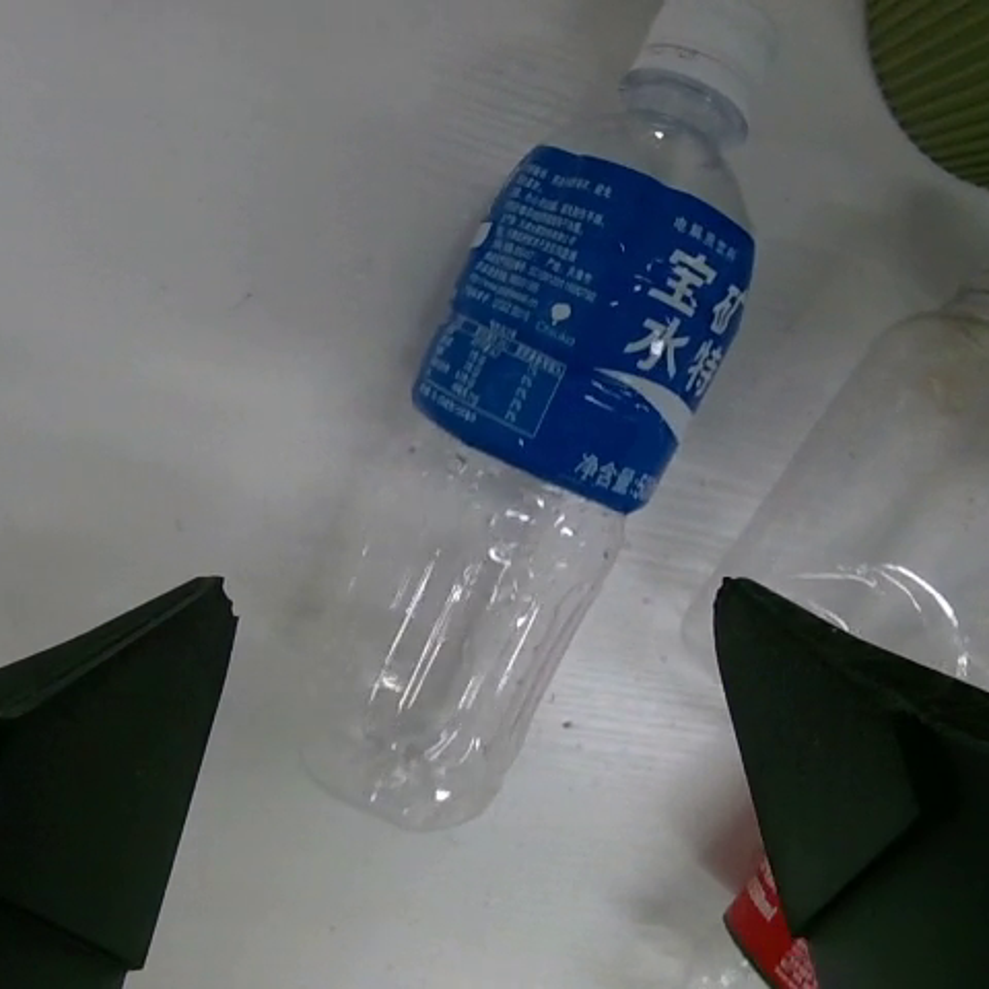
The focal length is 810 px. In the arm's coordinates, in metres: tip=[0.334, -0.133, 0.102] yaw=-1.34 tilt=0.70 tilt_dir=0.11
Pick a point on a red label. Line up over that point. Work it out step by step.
Red label: at (779, 957)
Going straight down, the gripper lands at: (450, 499)
Gap right in the image ≈ 0.090 m
Gap up in the image ≈ -0.128 m
Image right, in the arm's axes = (cos(yaw), sin(yaw)) = (cos(-1.34), sin(-1.34)) = (0.229, -0.973)
Image up, in the arm's axes = (-sin(yaw), cos(yaw)) = (0.973, 0.229)
Move = gap right × image right + gap up × image up = 0.090 × (0.229, -0.973) + (-0.128) × (0.973, 0.229) = (-0.104, -0.117) m
Goal = tip + move = (0.334, -0.133) + (-0.104, -0.117) = (0.230, -0.250) m
Distance to move = √((-0.104)² + (-0.117)²) = 0.157 m
Lined up before moving (within 0.02 m)? 0.157 ≥ 0.02, so no
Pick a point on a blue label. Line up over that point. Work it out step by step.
Blue label: at (580, 349)
Going straight down, the gripper lands at: (450, 499)
Gap right in the image ≈ 0.026 m
Gap up in the image ≈ 0.044 m
Image right, in the arm's axes = (cos(yaw), sin(yaw)) = (cos(-1.34), sin(-1.34)) = (0.229, -0.973)
Image up, in the arm's axes = (-sin(yaw), cos(yaw)) = (0.973, 0.229)
Move = gap right × image right + gap up × image up = 0.026 × (0.229, -0.973) + 0.044 × (0.973, 0.229) = (0.049, -0.015) m
Goal = tip + move = (0.334, -0.133) + (0.049, -0.015) = (0.383, -0.148) m
Distance to move = √(0.049² + (-0.015)²) = 0.051 m
Lined up before moving (within 0.02 m)? 0.051 ≥ 0.02, so no
